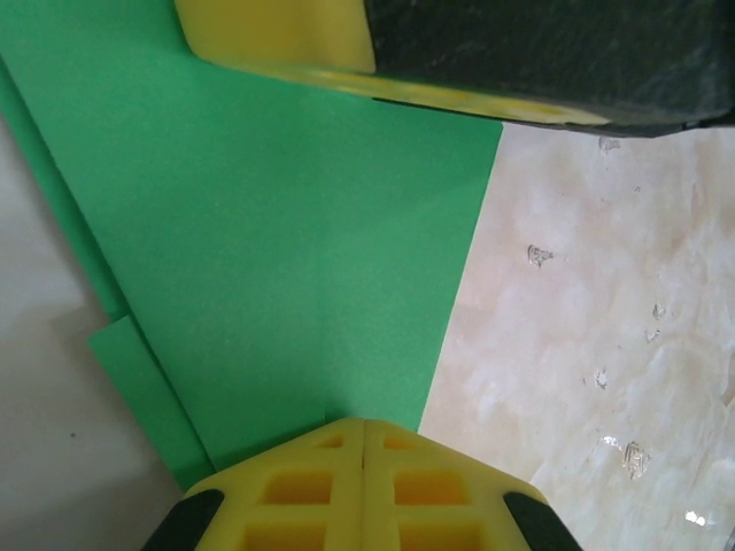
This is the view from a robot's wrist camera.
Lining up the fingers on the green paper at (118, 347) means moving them 38 millimetres left and 33 millimetres up.
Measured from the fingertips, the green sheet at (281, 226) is 48 millimetres away.
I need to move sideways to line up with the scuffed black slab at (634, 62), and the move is 21 millimetres right.
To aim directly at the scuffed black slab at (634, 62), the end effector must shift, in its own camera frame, up.
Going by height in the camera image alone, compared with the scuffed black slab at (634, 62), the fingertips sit lower.
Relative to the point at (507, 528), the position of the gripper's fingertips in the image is higher.
